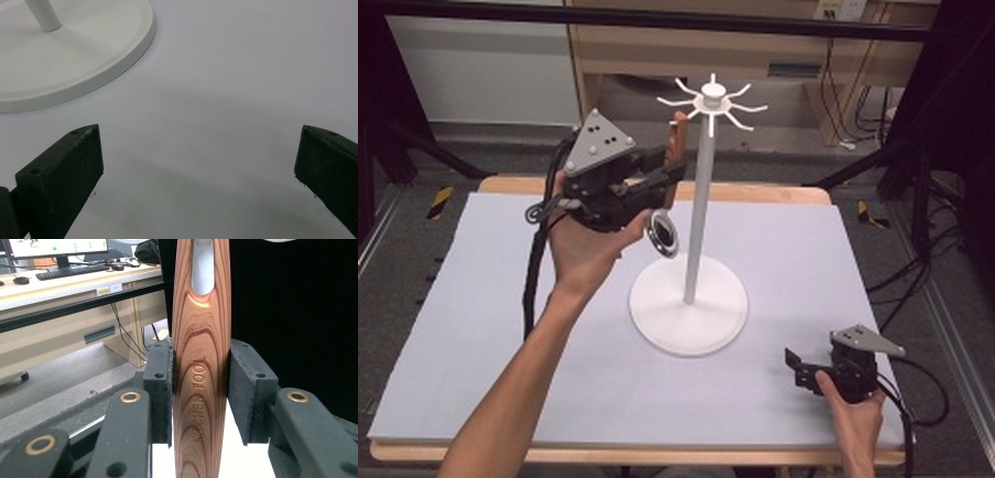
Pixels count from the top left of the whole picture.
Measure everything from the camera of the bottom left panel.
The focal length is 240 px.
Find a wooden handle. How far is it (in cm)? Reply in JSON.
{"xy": [200, 350], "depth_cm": 9.5}
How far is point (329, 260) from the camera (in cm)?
90.8
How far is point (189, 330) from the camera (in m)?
0.10
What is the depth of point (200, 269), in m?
0.09
